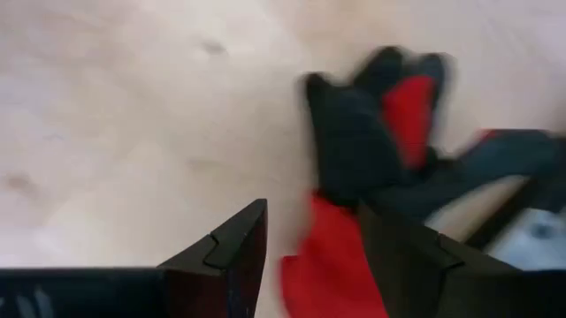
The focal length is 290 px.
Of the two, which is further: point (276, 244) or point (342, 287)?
point (276, 244)

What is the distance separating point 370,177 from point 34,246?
19.8 cm

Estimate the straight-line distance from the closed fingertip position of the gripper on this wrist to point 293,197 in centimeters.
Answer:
6.9

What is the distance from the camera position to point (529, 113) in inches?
7.10

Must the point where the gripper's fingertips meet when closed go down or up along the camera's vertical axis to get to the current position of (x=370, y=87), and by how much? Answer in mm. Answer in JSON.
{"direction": "up", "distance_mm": 58}

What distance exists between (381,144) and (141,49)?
0.134m

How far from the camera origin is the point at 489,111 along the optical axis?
178mm

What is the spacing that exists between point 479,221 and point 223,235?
19.2cm

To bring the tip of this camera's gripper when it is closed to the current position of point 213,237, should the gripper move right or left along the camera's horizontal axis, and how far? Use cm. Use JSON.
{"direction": "left", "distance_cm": 2.9}

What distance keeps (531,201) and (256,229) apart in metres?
0.193

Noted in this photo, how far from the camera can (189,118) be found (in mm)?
163

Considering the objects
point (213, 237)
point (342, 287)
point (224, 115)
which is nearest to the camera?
point (213, 237)

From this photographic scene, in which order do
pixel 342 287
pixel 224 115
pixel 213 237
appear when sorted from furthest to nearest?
pixel 224 115 > pixel 342 287 > pixel 213 237

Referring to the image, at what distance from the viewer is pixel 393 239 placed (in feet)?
0.256

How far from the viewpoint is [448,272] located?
5.7 cm

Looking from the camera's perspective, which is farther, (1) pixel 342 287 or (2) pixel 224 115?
(2) pixel 224 115

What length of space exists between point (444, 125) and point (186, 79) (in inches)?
6.18

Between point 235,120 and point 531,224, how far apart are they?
196 mm

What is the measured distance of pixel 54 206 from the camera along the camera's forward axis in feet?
0.547

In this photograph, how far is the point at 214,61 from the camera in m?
0.158

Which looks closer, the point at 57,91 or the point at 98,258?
the point at 57,91

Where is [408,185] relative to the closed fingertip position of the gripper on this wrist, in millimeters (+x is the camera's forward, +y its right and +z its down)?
(22, 46, -7)

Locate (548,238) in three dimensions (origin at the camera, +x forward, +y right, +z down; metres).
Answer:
(0.181, 0.168, 0.049)

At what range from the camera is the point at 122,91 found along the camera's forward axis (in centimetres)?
15.7

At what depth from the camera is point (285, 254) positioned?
186mm

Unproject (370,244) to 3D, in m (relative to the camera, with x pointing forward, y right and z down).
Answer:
(0.094, 0.028, 0.027)

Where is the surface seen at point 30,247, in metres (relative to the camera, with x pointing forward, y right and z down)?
(0.170, -0.152, 0.051)
